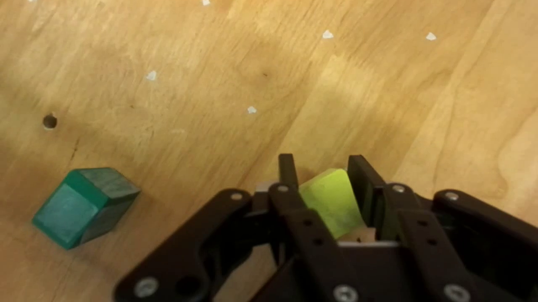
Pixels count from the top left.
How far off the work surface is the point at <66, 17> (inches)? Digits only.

0.0

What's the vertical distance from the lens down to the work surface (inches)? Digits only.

8.1

